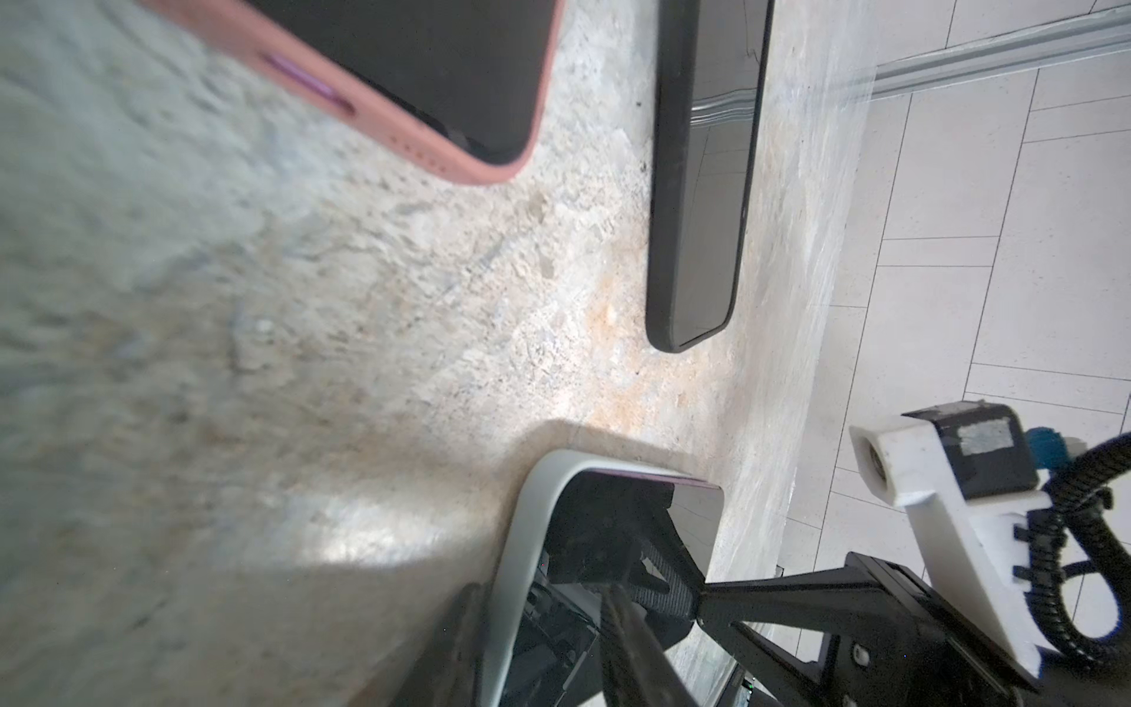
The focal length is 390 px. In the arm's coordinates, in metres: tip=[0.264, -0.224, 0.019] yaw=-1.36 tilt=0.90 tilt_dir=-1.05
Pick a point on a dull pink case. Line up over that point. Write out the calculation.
Dull pink case: at (225, 23)
Where the gripper would land: (534, 601)
Gap right in the image ≈ -0.045 m
Gap up in the image ≈ 0.096 m
Image right, in the arm's axes = (cos(yaw), sin(yaw)) = (cos(-1.36), sin(-1.36)) = (0.209, -0.978)
Image up, in the arm's axes = (-sin(yaw), cos(yaw)) = (0.978, 0.209)
Move = gap right · image right + gap up · image up = -0.045 · (0.209, -0.978) + 0.096 · (0.978, 0.209) = (0.084, 0.064) m
New position = tip + move = (0.264, -0.224) + (0.084, 0.064) = (0.348, -0.160) m
Length of the move = √(0.084² + 0.064²) = 0.106 m
Already lined up (within 0.02 m)? 0.106 ≥ 0.02, so no
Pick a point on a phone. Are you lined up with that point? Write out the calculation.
Phone: at (426, 72)
Where the gripper would land: (534, 601)
Gap right in the image ≈ -0.023 m
Gap up in the image ≈ 0.098 m
Image right, in the arm's axes = (cos(yaw), sin(yaw)) = (cos(-1.36), sin(-1.36)) = (0.209, -0.978)
Image up, in the arm's axes = (-sin(yaw), cos(yaw)) = (0.978, 0.209)
Move = gap right · image right + gap up · image up = -0.023 · (0.209, -0.978) + 0.098 · (0.978, 0.209) = (0.091, 0.043) m
New position = tip + move = (0.264, -0.224) + (0.091, 0.043) = (0.355, -0.181) m
Length of the move = √(0.091² + 0.043²) = 0.101 m
Lined up (within 0.02 m)? 0.101 ≥ 0.02, so no
